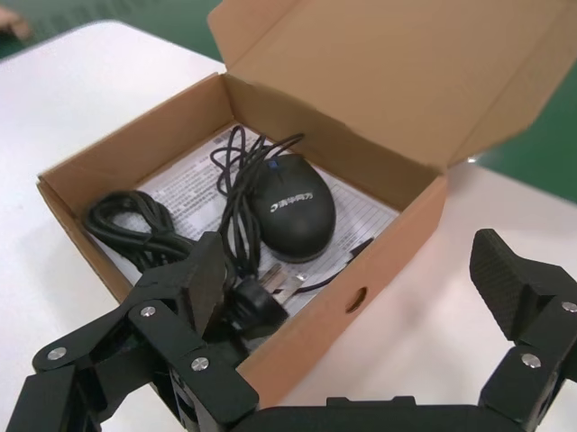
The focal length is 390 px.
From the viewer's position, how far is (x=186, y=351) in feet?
0.294

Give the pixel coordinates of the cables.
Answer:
[134,225]

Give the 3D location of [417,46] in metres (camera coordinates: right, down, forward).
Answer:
(0.102, -0.134, 0.302)

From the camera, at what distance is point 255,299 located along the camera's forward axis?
0.247 meters

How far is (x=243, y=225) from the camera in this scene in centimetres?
28.9

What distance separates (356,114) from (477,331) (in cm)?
17.7

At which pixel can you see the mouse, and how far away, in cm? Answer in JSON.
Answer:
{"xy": [292, 208], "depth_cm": 27.9}

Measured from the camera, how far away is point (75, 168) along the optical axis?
1.098 feet

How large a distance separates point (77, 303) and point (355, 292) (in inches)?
8.26

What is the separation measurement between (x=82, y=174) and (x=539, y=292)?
0.341 meters

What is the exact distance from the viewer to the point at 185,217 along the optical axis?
0.338m

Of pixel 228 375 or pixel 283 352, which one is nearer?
pixel 228 375

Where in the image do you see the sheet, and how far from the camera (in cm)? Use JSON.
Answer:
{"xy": [185, 184], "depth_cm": 36.4}

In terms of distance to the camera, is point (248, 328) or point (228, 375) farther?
point (248, 328)

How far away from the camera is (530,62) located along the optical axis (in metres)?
0.260

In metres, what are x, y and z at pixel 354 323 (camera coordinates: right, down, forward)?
(0.046, 0.073, 0.264)

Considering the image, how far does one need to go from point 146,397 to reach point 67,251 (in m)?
0.154

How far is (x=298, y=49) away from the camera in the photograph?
34.5cm

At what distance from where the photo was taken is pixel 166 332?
0.317 ft

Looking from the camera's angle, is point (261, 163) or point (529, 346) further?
point (261, 163)
